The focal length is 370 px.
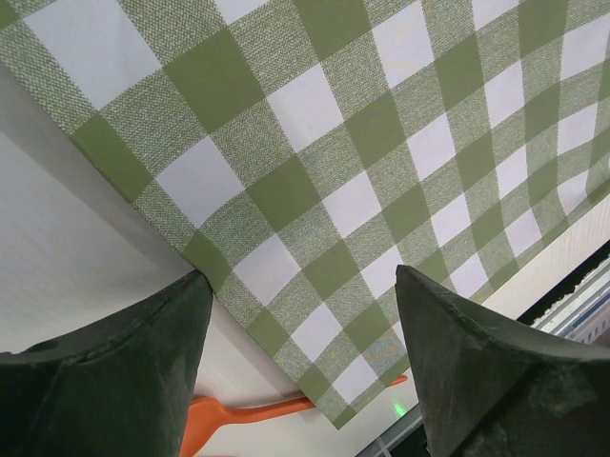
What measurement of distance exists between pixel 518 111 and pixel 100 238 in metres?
0.203

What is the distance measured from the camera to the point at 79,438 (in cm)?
6.7

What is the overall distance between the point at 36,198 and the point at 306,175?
9.2 cm

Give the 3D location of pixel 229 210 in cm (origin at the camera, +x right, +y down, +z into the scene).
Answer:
(-3.0, -0.7, 14.3)

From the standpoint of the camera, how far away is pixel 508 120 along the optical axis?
0.627 ft

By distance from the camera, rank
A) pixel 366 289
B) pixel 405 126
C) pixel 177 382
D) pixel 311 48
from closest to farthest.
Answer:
pixel 177 382 → pixel 311 48 → pixel 405 126 → pixel 366 289

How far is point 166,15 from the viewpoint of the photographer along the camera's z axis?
0.107 m

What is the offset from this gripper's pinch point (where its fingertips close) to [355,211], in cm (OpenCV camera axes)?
(2.4, -2.7, 2.2)

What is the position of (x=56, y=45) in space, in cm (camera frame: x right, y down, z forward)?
(-6.8, -5.0, 9.9)

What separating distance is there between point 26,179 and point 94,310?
5.3 cm

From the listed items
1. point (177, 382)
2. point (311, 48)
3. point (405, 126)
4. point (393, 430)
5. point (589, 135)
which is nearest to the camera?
point (177, 382)

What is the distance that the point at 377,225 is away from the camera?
7.14 inches

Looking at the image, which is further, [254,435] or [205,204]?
[254,435]

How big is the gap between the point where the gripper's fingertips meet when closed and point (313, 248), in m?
0.023

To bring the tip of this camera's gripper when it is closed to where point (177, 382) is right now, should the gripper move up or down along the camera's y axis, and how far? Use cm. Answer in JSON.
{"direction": "down", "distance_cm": 2.7}

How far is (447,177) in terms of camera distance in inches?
7.45

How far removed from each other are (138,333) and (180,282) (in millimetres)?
40

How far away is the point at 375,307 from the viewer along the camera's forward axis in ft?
0.680

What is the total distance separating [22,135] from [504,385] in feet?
0.443

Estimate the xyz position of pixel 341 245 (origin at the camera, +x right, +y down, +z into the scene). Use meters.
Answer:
(0.016, 0.008, 0.177)

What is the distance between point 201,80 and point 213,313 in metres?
0.095

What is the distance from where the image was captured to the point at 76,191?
0.117 m

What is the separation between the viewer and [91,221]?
0.123 meters

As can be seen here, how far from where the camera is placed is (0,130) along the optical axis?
0.335 feet

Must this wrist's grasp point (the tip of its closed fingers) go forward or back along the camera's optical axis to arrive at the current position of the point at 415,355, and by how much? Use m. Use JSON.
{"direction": "back", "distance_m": 0.025}

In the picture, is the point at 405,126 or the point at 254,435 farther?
the point at 254,435

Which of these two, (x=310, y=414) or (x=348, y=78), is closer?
(x=348, y=78)
